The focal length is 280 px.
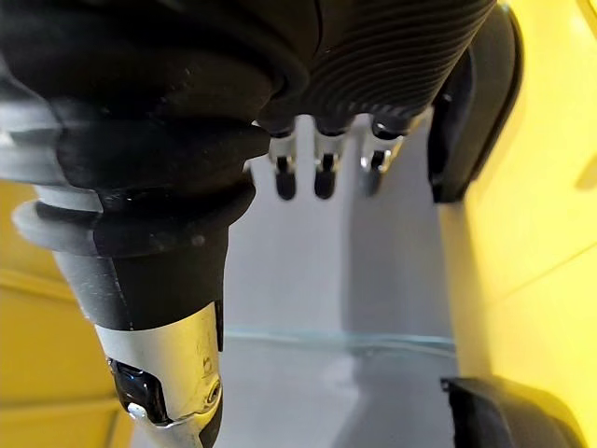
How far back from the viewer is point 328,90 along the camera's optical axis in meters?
0.09

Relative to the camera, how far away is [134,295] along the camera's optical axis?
63mm

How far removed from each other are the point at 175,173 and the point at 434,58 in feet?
0.25

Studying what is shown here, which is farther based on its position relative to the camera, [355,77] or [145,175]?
[355,77]

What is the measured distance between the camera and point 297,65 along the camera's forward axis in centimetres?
6.2

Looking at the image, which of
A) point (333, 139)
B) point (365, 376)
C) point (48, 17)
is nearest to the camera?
point (48, 17)

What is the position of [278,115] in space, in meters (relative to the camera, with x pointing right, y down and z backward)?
(-0.005, -0.042, -0.098)

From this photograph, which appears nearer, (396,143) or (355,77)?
(355,77)

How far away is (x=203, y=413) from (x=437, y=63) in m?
0.12

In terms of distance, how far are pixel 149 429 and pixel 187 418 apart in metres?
0.01

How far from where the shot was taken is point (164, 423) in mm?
82

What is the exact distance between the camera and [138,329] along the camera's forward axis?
6.8 centimetres

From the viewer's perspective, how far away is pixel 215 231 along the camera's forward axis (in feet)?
0.21

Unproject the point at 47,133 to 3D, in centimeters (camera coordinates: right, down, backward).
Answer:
(-3.9, -1.6, -4.5)

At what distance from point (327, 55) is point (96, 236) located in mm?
68

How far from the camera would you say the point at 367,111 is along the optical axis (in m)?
0.10

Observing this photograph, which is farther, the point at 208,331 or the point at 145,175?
the point at 208,331

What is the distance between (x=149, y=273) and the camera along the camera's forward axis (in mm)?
62

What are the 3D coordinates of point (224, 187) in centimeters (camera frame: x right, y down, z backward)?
(-1.6, -1.1, -6.5)

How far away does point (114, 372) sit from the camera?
7.8 cm

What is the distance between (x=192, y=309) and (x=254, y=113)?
0.165 ft

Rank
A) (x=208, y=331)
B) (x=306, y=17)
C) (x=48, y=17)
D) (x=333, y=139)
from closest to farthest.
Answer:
(x=48, y=17) < (x=306, y=17) < (x=208, y=331) < (x=333, y=139)
